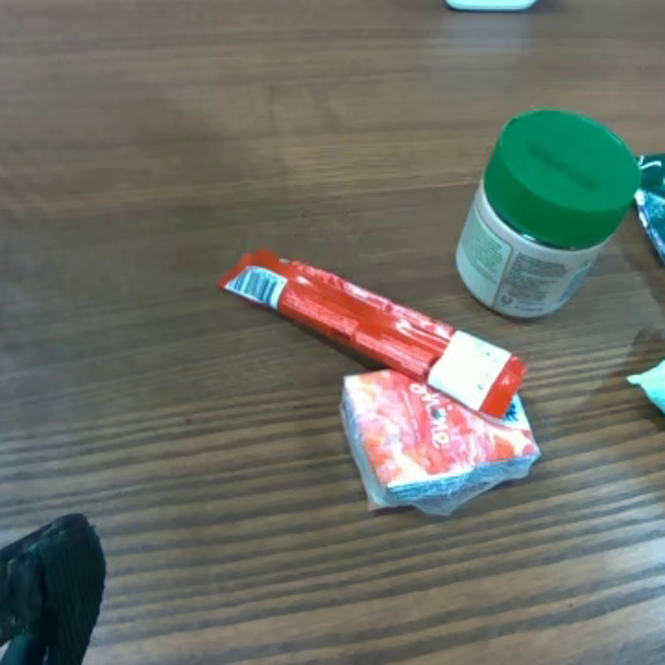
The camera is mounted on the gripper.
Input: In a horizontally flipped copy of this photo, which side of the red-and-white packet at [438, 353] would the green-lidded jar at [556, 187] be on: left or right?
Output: left
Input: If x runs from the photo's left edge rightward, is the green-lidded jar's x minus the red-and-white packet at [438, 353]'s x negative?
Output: no
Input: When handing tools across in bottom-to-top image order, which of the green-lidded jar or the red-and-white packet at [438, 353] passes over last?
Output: the green-lidded jar
